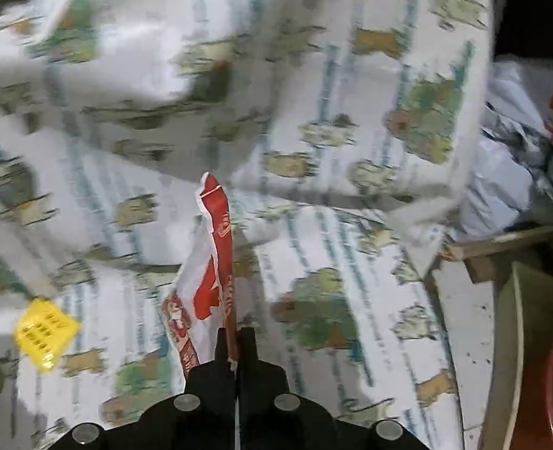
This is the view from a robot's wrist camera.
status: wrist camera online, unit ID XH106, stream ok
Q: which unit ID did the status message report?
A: XH106
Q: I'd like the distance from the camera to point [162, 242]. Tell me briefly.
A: About 24.5 centimeters from the camera.
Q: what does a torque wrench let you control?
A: how tightly a fastener is turned
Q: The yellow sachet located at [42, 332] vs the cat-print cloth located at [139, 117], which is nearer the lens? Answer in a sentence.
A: The cat-print cloth is closest.
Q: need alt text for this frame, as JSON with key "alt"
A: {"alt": "Gripper view of a red and white wrapper-like item against a patterned cloth"}
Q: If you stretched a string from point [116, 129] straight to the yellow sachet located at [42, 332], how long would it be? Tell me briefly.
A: About 19.6 centimeters apart.
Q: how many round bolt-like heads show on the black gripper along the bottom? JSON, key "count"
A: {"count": 4}
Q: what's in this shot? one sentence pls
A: A black gripper is at a red and white wrapper-like item in front of a rumpled white cloth printed with animals, trees and stripes.
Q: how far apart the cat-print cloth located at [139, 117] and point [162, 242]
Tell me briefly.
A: Looks like 10.5 centimeters.
